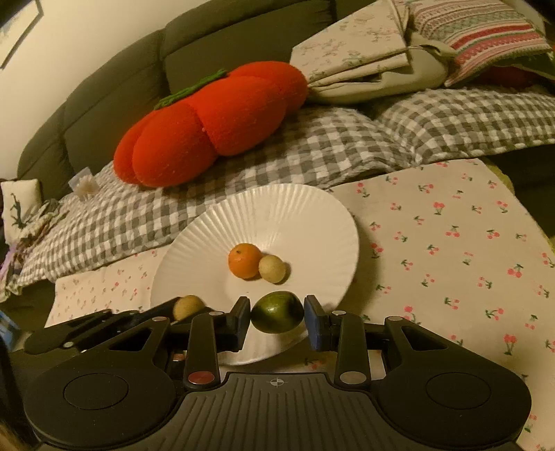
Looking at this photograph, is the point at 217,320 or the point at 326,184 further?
the point at 326,184

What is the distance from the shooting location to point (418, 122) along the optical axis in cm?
31.0

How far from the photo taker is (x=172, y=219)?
354 millimetres

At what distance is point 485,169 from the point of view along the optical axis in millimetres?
229

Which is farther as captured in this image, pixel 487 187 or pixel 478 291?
pixel 487 187

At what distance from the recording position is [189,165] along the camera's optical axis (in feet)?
1.048

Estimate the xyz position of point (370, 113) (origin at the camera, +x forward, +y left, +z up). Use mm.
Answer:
(450, -184, 253)

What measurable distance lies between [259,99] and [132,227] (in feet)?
0.904

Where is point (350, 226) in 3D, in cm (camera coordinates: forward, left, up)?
(21.8, -6.2, 1.2)

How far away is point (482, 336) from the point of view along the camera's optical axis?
14.2 centimetres

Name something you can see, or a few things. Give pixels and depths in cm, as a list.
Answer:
- cherry-print cloth [451,243]: 20.7 cm
- dark green fruit [276,311]: 13.0 cm

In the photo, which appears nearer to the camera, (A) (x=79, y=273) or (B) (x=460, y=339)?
(B) (x=460, y=339)

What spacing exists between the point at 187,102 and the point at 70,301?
419 millimetres

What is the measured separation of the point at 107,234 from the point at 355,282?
40.6 cm

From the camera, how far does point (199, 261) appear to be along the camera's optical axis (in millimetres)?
285

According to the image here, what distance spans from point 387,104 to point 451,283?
14.60 inches

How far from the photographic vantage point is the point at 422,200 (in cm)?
25.1

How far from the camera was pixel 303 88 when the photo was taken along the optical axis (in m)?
0.360
